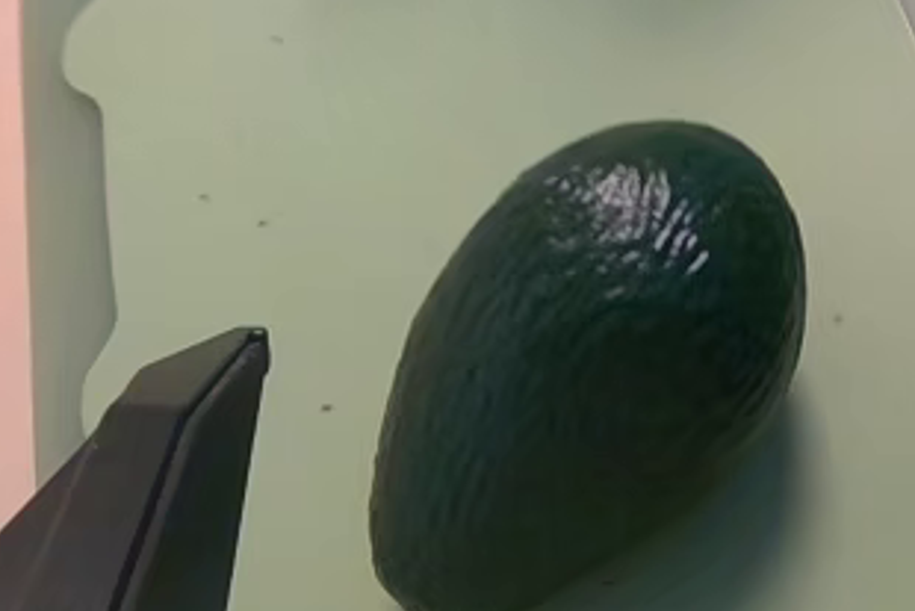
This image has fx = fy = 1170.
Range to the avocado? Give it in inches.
6.5in

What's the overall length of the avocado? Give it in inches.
3.5in

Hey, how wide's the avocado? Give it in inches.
2.0in

